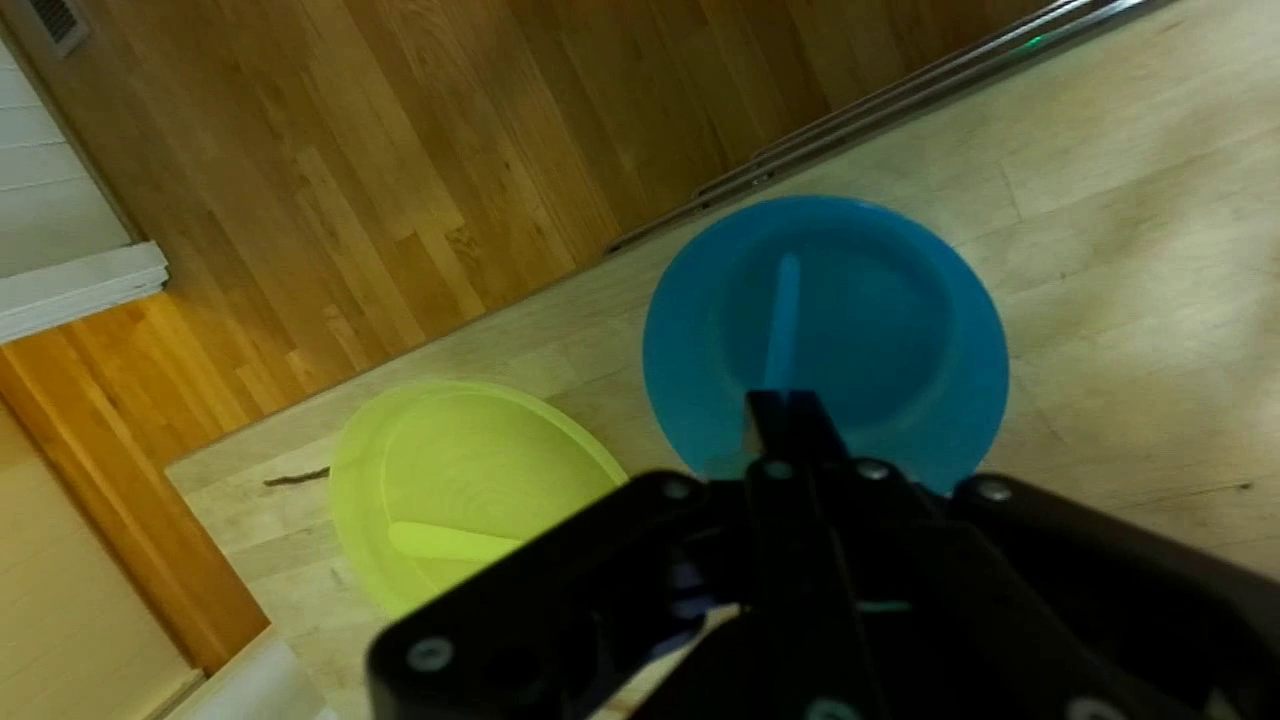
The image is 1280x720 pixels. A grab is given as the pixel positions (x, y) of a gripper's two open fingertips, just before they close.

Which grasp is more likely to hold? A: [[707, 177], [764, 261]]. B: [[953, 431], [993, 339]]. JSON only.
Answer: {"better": "A", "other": "too_narrow"}

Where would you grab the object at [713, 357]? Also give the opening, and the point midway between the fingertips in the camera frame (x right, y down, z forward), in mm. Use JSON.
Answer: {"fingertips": [[645, 278], [727, 303]], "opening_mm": 33, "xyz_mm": [15, -27, 276]}

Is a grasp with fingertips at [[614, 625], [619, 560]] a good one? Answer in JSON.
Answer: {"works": false, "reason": "misses"}

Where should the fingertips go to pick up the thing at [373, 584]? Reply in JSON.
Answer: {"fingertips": [[428, 493], [495, 569]]}

